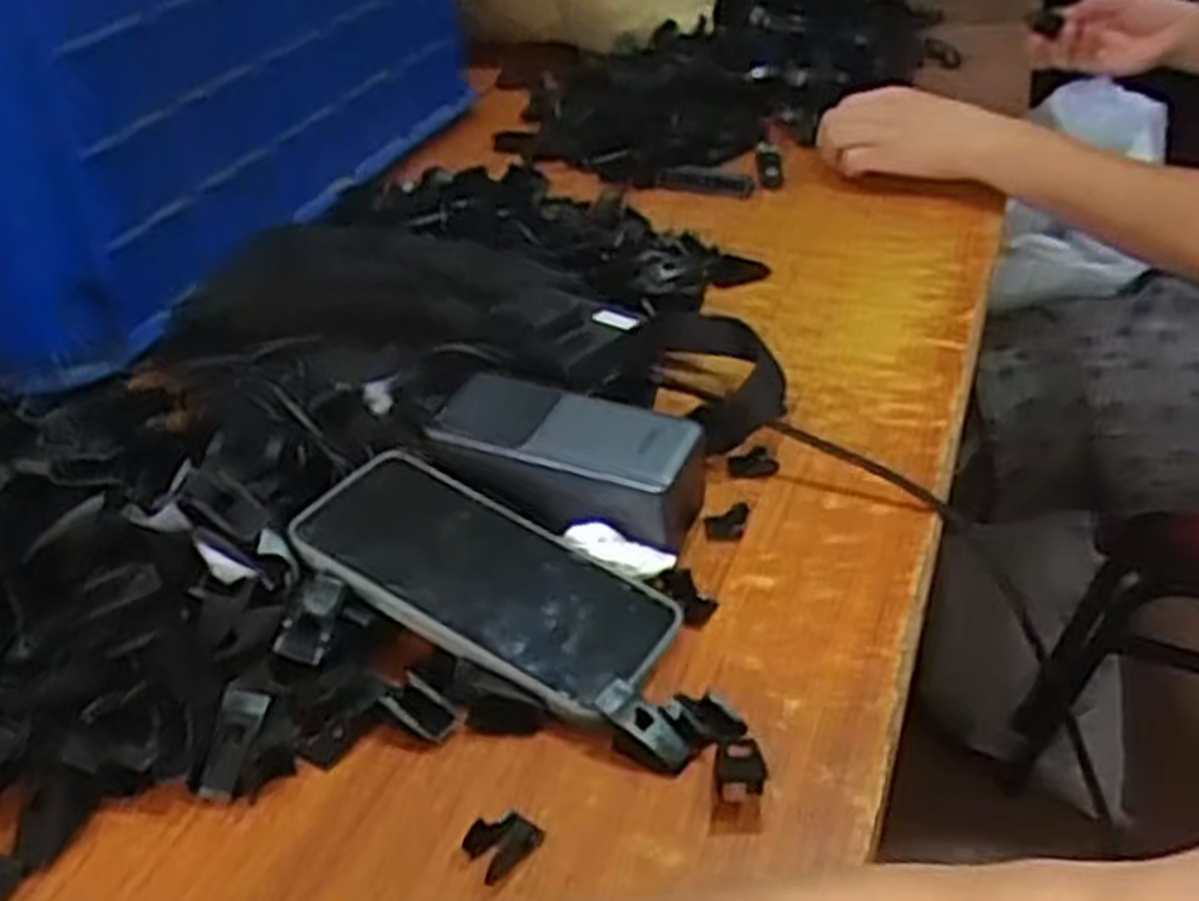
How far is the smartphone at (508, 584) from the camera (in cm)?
50.3
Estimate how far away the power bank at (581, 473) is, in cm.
55.2
